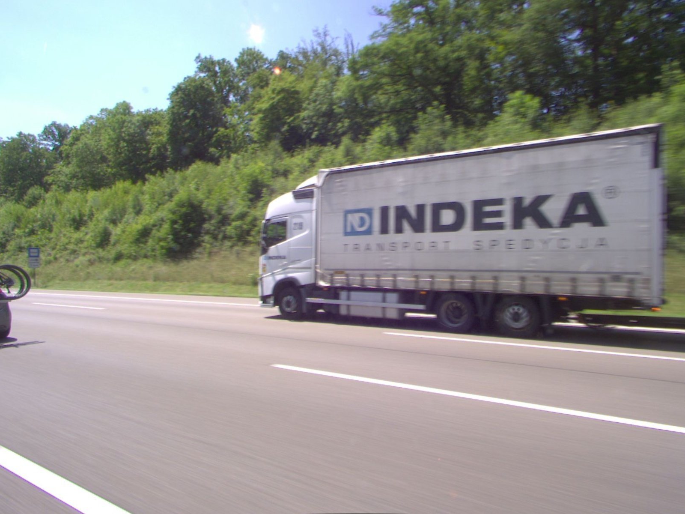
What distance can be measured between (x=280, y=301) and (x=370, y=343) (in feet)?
15.5

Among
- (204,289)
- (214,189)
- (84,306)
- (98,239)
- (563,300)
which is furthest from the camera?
(98,239)

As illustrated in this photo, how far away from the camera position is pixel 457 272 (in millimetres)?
9418

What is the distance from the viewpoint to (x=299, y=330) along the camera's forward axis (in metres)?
10.2

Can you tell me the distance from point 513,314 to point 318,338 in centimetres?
416

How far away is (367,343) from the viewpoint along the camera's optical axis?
27.2 feet

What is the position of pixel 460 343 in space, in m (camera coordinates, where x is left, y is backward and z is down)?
(-2.33, -8.22, 1.64)

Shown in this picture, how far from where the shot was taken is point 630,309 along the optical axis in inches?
326

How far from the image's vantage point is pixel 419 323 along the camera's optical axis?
1116 centimetres

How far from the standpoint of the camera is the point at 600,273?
25.9 ft

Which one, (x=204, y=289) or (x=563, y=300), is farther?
(x=204, y=289)

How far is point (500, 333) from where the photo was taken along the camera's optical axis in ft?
31.1

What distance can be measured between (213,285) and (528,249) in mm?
22659

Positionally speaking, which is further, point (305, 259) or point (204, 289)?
point (204, 289)

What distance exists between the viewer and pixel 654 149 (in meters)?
7.50

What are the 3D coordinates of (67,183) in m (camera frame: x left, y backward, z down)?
(45.94, -72.05, -11.86)

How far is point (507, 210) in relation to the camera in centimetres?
883

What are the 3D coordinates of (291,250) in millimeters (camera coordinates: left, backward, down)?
(1461, -12164, -186)

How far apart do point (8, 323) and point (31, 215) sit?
189 ft

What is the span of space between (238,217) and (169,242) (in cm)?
643

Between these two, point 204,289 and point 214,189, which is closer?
point 204,289

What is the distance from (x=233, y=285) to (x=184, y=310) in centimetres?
1171

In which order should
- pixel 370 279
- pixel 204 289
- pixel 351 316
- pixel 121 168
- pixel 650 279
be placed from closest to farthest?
pixel 650 279 < pixel 370 279 < pixel 351 316 < pixel 204 289 < pixel 121 168
